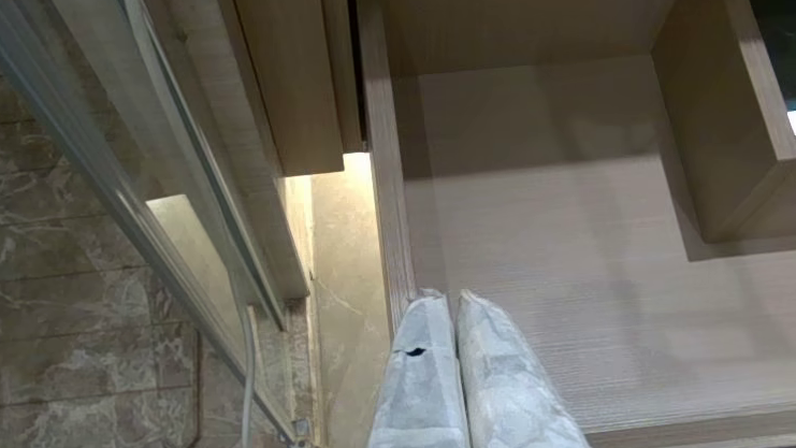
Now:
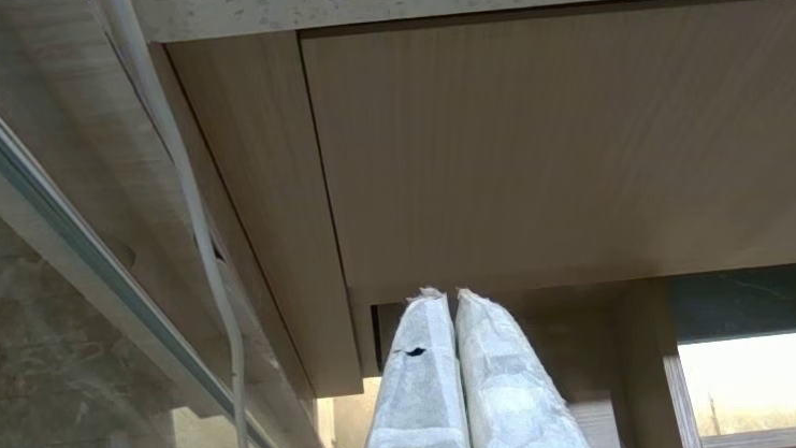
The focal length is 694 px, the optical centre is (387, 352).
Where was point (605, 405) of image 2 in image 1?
[651, 160]
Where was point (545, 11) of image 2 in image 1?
out of view
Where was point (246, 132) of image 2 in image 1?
out of view
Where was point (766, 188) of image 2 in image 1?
out of view
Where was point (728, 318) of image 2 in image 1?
out of view
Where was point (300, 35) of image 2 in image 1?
out of view
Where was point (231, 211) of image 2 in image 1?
out of view
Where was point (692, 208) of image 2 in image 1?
out of view
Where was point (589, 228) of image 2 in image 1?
out of view
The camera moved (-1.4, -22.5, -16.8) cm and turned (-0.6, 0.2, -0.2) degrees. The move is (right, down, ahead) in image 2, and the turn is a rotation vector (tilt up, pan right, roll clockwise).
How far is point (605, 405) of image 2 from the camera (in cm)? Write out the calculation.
Match in image 1: (651, 160)
Lens distortion: small
Without the rotation = (651, 160) rotated by (0.6, -0.2, 0.2) degrees = (650, 153)
Disparity in y = 153 - 405 = -252 px
Pixels from centre = 153 - 352 = -199 px
Depth = (focal length × move down - pixels from centre × move ahead) / disparity = (694 × (-22.5) - (-199) × (-16.8)) / (-252) = (-15615 - 3343.2) / (-252) = -18958.2 / (-252) = 75.2 cm
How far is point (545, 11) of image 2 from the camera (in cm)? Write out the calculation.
Match in image 1: out of view, so can't triangulate
Estimated depth ≈ 30.9 cm
